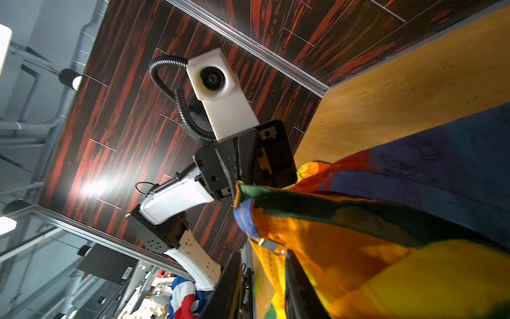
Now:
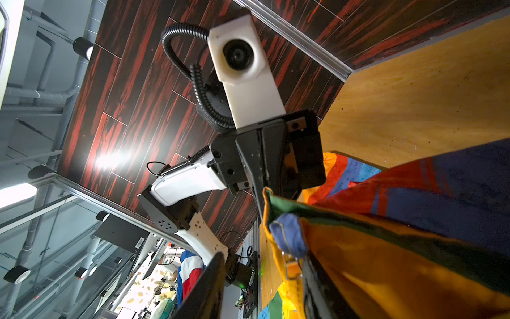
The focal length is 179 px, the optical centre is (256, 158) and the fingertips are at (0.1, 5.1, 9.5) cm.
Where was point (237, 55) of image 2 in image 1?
[211, 78]
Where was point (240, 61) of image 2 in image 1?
[214, 83]
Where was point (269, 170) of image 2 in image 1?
[242, 168]
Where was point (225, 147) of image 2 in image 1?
[207, 156]
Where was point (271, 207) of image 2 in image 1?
[242, 194]
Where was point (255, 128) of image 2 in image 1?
[232, 137]
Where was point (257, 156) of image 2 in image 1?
[233, 159]
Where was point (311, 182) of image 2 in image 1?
[285, 181]
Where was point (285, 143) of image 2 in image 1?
[257, 147]
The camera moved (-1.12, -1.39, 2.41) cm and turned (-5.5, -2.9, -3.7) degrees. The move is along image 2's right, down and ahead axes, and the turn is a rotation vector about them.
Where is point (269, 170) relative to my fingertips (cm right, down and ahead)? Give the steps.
In image 1: (242, 168)
Lens distortion: small
Corrected for the turn = (242, 168) rotated by (5.5, 2.9, 3.7) degrees = (251, 150)
Shift in y = 150 - 170 = -20 px
Pixels from centre = 150 - 158 = -8 px
Depth = (focal length × move down - pixels from centre × move ahead) / shift = (179 × (-1.39) - (-8) × 2.41) / (-20) = (-248.81 - (-19.28)) / (-20) = -229.53 / (-20) = 11.5 cm
Right of the camera = (x - centre x) × depth / focal length = (269 - 256) × 11.5 / 179 = 0.8 cm
Down from the camera = (y - centre y) × depth / focal length = (170 - 158) × 11.5 / 179 = 0.8 cm
From the fingertips = (right, down, depth) - fingertips = (0.8, 0.8, 11.5) - (0.1, 5.1, 9.5) = (0.7, -4.3, 2.0) cm
Is that point where the fingertips would close? no
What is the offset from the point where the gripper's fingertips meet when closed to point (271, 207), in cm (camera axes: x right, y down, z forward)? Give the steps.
In image 1: (242, 194)
Lens distortion: small
Corrected for the turn = (242, 194) rotated by (5.5, 2.9, 3.7) degrees = (250, 176)
Shift in y = 176 - 207 = -31 px
Pixels from centre = 176 - 158 = 18 px
Depth = (focal length × move down - pixels from centre × move ahead) / shift = (179 × (-1.39) - 18 × 2.41) / (-31) = (-248.81 - 43.38) / (-31) = -292.19 / (-31) = 9.4 cm
Right of the camera ≈ 0.8 cm
Down from the camera ≈ 2.4 cm
From the fingertips = (right, down, depth) - fingertips = (0.8, 2.4, 9.4) - (0.1, 5.1, 9.5) = (0.7, -2.7, -0.1) cm
Is that point where the fingertips would close? no
